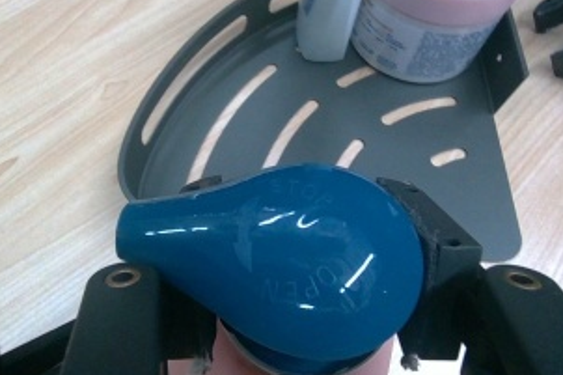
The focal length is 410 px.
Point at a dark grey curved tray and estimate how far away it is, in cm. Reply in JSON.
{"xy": [448, 129], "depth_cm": 26.1}
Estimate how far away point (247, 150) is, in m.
0.251
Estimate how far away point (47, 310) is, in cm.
20.8
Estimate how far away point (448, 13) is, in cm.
22.3
